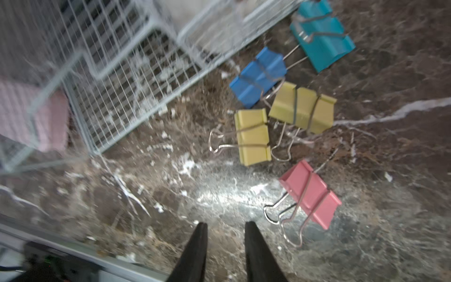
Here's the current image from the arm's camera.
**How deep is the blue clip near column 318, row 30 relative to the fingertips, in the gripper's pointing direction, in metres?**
Something like 0.094m.

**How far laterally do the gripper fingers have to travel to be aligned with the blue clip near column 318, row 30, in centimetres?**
Maybe 7.8cm to the right.

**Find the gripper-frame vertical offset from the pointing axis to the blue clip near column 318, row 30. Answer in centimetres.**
The gripper should go 10.6cm up.

